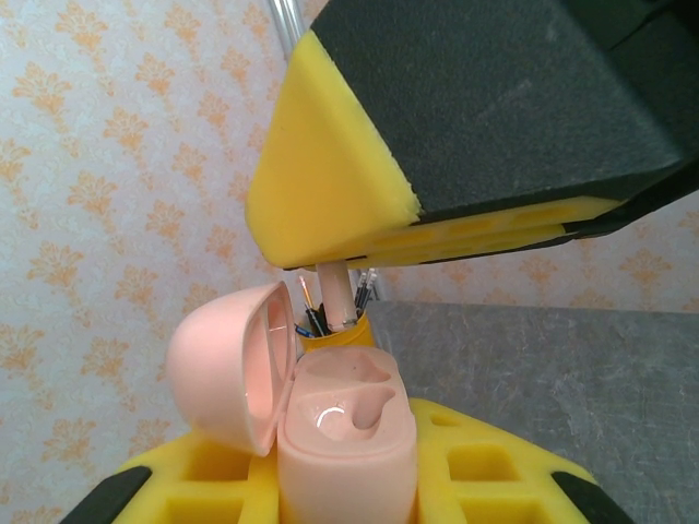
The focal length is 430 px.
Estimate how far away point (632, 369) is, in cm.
46.7
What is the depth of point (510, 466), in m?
0.062
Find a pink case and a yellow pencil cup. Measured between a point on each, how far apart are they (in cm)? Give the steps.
Pink case: pixel (339, 406), depth ~ 7.0 cm
Yellow pencil cup: pixel (360, 335), depth ~ 52.4 cm
Gap in the image plane ~ 6.8 cm
Depth gap = 52.4 - 7.0 = 45.4 cm
Total distance = sqrt(gap in the image plane**2 + depth gap**2) = sqrt(6.8**2 + 45.4**2) = 45.9 cm
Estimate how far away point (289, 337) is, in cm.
9.1
